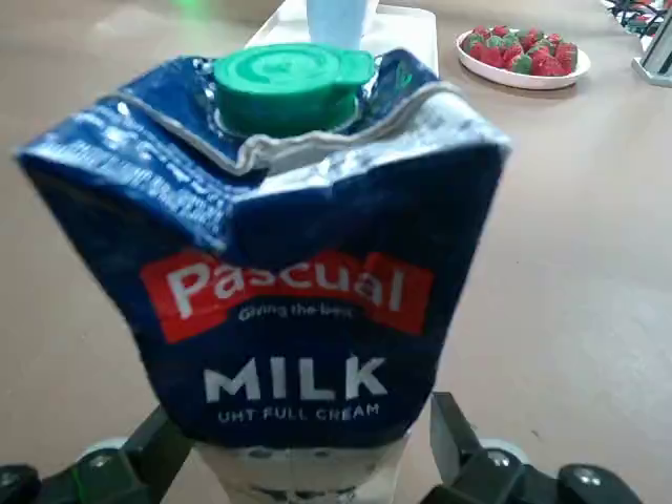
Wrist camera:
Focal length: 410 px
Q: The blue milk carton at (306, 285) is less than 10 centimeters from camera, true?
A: yes
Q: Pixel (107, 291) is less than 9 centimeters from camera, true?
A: yes
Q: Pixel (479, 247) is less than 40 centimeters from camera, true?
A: yes
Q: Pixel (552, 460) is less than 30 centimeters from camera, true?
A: yes
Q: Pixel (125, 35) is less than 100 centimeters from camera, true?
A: yes
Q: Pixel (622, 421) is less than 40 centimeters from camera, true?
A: yes
